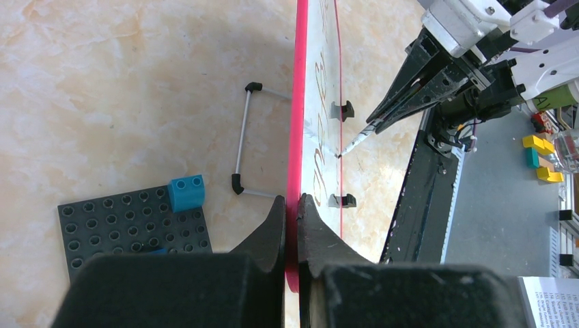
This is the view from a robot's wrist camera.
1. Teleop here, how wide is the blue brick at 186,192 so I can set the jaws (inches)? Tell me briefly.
The blue brick at 186,192 has a width of 1.4 inches.
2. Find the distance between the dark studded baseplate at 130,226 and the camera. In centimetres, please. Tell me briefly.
Looking through the camera, the dark studded baseplate at 130,226 is about 29.2 centimetres away.
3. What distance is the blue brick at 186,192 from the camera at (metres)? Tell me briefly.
Measured from the camera, the blue brick at 186,192 is 0.299 metres away.
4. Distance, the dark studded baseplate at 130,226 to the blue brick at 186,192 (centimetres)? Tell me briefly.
The dark studded baseplate at 130,226 and the blue brick at 186,192 are 6.4 centimetres apart.
